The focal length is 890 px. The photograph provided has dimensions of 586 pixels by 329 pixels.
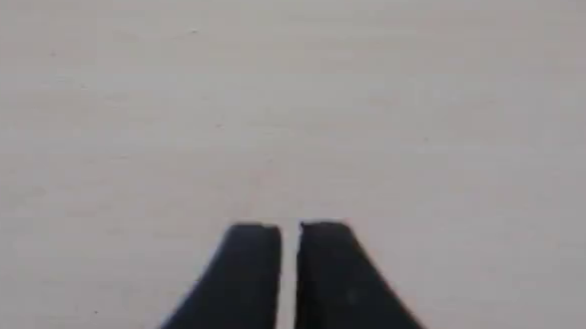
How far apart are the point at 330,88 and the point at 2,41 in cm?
19.5

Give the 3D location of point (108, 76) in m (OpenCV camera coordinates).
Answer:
(-0.103, -0.049, 0.494)

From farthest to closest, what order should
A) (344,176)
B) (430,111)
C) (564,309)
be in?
1. (430,111)
2. (344,176)
3. (564,309)

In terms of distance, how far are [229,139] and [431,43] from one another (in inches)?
6.35

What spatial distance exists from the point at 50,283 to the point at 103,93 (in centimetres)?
14.3

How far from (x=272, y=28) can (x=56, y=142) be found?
16.7cm

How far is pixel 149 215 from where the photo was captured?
0.402m

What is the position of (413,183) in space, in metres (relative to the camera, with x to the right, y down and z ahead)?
(0.058, 0.009, 0.432)

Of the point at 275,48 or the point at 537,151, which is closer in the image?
the point at 537,151

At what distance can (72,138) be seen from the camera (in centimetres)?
44.4

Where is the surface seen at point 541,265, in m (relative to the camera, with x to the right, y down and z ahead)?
(0.107, 0.043, 0.392)

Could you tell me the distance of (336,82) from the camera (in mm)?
502

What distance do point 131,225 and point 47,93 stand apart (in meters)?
0.119

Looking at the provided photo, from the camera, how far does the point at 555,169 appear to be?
0.447 meters

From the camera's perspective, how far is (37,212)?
0.400 meters

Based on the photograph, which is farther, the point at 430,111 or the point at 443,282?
the point at 430,111

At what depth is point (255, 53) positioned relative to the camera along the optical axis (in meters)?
0.523

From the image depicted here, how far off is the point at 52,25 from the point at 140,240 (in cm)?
20.4

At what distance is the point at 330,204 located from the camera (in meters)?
0.416

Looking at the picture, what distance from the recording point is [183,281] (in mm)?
371

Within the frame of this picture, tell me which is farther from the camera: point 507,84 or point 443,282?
point 507,84

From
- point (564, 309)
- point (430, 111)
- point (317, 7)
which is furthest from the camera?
point (317, 7)

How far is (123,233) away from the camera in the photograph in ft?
1.283
